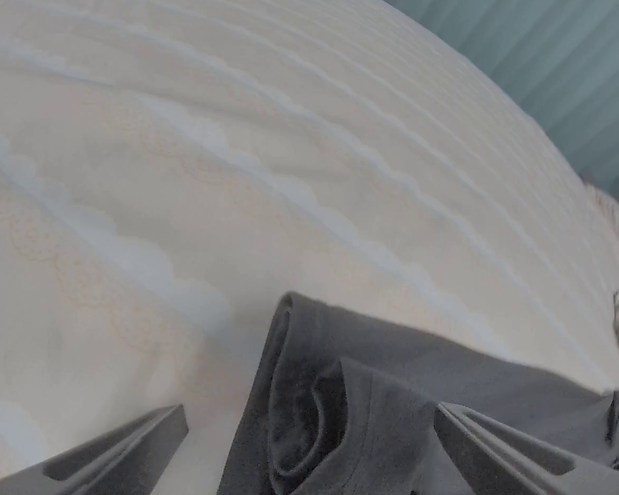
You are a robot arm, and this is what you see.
Depth to the spot at [460, 304], please. (Unit: millimetres) A rough figure will do.
165 millimeters
How far is the spot at [297, 145] from me, looking through this camera? (Unit: millimetres) A rough figure will do.
170 millimeters
i need the depth for the spot at [543, 243]
(Unit: millimetres) A rough figure will do.
287 millimeters
camera to the spot at [242, 79] distance pls
(Unit: millimetres) A rough figure will do.
187 millimeters
Between the spot at [231, 403] and the spot at [515, 310], which is at greater depth?
the spot at [515, 310]
